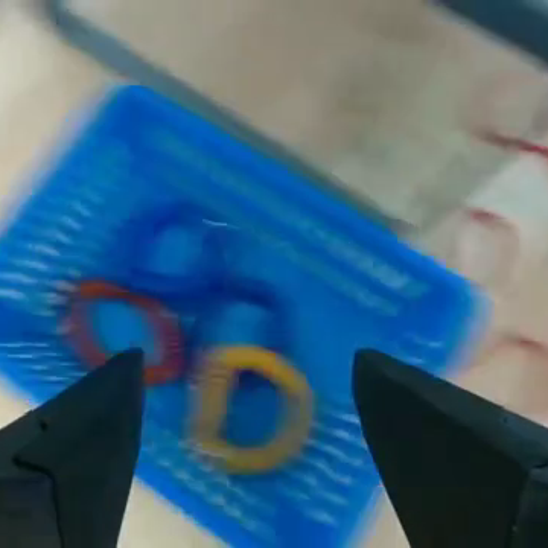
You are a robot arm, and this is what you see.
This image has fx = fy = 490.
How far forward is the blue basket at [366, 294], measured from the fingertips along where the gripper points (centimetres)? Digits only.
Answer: 9.2
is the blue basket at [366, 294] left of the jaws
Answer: no
